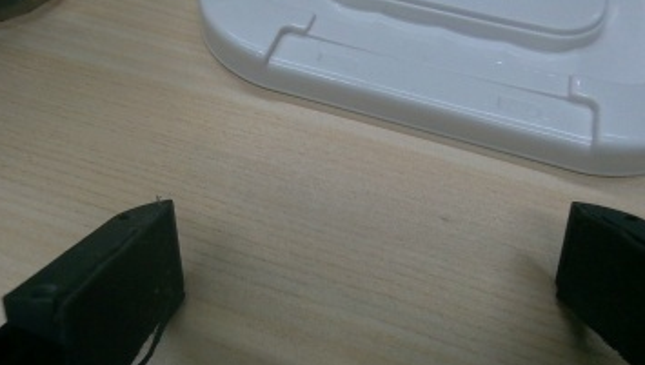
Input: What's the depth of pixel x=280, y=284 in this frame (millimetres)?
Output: about 96 millimetres
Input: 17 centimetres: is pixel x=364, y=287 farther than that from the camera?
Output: no
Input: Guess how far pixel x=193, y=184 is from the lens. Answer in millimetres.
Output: about 110 millimetres
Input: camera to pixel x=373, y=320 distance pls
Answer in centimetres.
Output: about 9.2 centimetres
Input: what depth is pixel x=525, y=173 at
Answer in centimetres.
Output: about 11.0 centimetres
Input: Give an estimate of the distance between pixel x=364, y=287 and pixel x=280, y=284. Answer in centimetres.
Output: about 2.0 centimetres
